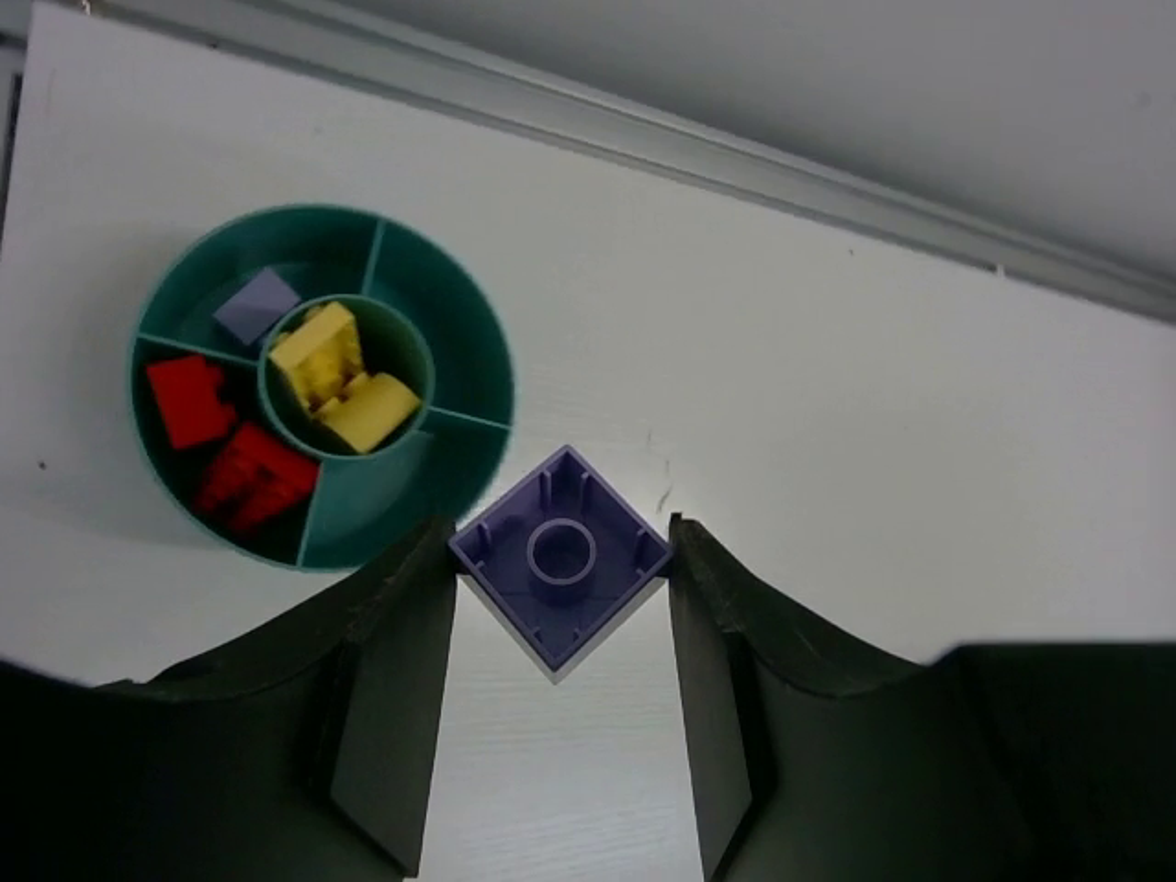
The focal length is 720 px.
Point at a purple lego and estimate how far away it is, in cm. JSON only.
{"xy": [561, 552], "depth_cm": 14.2}
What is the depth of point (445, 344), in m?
0.349
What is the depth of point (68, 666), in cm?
31.4
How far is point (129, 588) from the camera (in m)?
0.327
